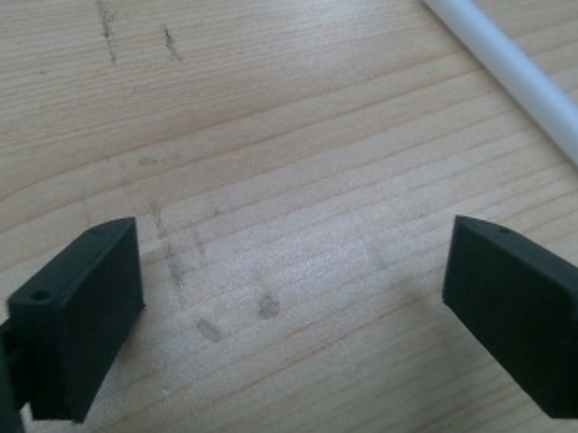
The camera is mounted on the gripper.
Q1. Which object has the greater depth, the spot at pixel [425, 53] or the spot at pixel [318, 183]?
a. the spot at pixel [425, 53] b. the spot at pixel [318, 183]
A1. a

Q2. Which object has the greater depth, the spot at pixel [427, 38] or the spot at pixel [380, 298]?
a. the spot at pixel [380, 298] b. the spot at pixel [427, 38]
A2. b

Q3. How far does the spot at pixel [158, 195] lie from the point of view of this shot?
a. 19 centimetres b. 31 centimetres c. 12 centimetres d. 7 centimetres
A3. c

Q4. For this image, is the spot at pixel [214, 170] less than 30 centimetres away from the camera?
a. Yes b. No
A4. a

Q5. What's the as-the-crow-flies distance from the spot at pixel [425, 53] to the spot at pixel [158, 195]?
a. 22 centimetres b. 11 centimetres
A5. b

